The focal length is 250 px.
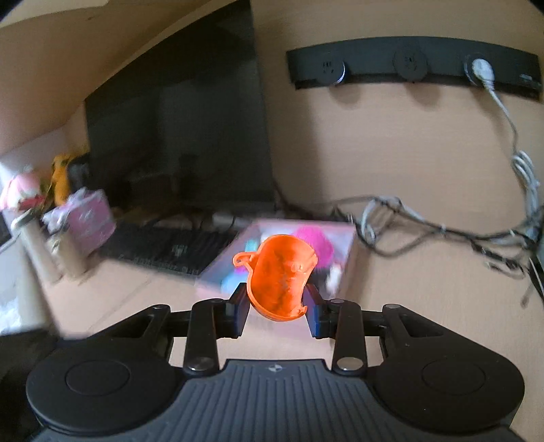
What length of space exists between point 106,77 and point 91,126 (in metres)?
0.247

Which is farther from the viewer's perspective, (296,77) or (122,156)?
(122,156)

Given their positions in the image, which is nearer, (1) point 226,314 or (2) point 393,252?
(1) point 226,314

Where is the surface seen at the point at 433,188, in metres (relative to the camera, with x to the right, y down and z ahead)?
(0.294, -0.078, 0.407)

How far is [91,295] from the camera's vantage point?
45.9 centimetres

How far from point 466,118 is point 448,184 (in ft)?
0.430

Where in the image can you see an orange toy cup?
(281,277)

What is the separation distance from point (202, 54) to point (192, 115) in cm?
12.5

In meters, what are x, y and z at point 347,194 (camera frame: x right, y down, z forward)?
(0.148, -0.074, 0.507)

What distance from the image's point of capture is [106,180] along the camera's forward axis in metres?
0.704

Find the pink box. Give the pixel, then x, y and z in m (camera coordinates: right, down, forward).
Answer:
(347,269), at (0.107, 0.058, 0.367)

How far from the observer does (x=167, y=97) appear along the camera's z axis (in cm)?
45.8

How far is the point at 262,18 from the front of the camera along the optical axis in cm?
39.0

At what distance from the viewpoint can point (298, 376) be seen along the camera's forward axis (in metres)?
0.053

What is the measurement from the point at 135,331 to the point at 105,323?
429 millimetres

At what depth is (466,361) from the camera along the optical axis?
4.7 centimetres

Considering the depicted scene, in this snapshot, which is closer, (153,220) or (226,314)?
(226,314)

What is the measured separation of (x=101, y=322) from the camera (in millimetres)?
380

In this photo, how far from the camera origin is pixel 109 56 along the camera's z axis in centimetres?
51.6
